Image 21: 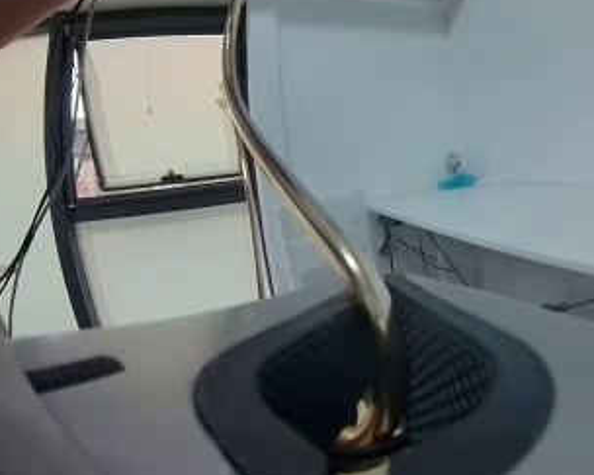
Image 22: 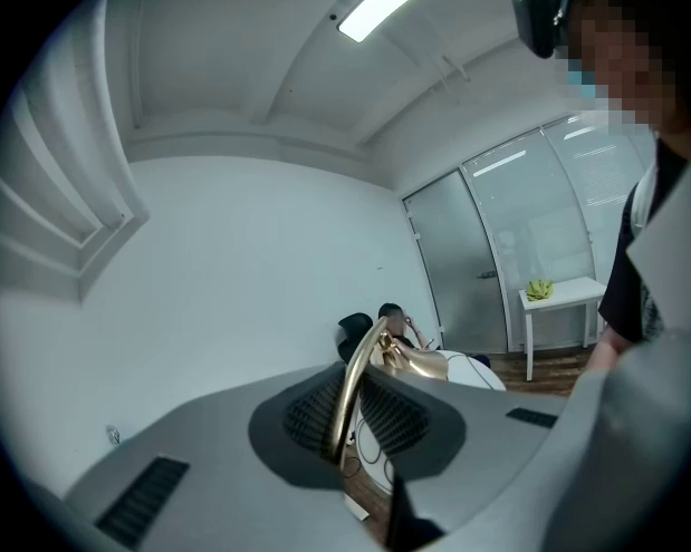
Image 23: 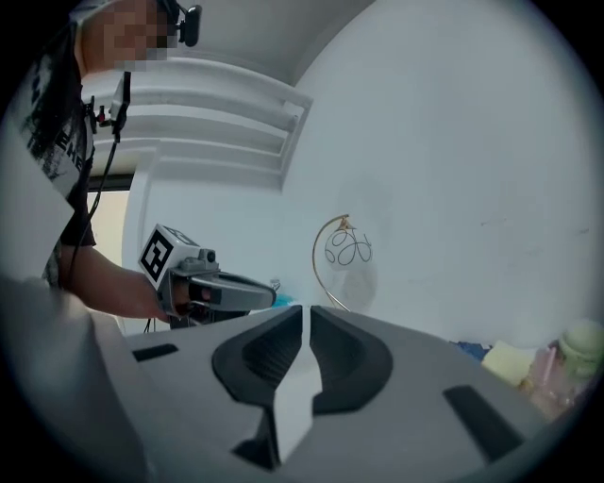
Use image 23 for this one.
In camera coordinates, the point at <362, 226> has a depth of 19.1 inches.
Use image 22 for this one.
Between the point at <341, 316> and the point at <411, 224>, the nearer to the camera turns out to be the point at <341, 316>.
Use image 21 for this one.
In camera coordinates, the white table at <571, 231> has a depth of 19.4 inches.
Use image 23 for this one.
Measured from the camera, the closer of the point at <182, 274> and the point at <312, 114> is the point at <182, 274>.
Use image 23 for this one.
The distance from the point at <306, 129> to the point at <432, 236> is 36.1 inches.
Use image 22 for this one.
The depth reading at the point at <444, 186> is 83.1 inches.
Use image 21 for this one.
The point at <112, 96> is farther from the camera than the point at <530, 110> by 17.3 inches.
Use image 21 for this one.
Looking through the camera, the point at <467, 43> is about 39.9 inches away.
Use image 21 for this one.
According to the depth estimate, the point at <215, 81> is 52.7 inches from the camera.
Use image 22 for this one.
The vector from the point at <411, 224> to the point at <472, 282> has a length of 51.5 inches.
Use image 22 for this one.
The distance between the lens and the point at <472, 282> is 82.1 inches.
